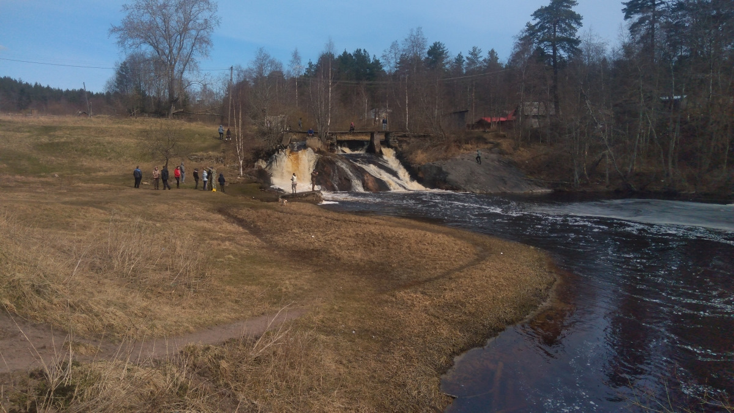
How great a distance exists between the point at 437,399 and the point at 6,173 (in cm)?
3116

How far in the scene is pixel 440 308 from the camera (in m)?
9.72

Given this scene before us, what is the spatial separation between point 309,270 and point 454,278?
3.88 meters

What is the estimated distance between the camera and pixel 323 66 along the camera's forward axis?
5472cm

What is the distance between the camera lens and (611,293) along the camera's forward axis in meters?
12.1

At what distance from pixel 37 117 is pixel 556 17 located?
2195 inches

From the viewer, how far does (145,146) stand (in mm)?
37500

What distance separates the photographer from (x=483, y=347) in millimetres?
8414

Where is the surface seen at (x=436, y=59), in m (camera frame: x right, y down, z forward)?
(10.67, -22.57, 67.81)

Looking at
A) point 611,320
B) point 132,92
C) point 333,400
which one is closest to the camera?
point 333,400

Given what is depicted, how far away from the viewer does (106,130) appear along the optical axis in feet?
135

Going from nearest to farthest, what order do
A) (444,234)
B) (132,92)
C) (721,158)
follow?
(444,234), (721,158), (132,92)

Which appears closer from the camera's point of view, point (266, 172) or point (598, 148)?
point (266, 172)

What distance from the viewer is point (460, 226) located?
21266mm

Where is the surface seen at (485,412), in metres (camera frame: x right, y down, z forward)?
(1.73, 3.00, 6.41)

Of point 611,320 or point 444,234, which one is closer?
point 611,320

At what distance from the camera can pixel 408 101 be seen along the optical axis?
55188 mm

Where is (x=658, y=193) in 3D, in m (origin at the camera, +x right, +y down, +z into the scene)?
(22.10, -1.02, 33.44)

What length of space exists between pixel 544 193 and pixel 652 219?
13.4 metres

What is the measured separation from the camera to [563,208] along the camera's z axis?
28016 millimetres

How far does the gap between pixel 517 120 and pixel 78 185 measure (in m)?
41.9

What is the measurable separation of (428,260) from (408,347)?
18.6 feet
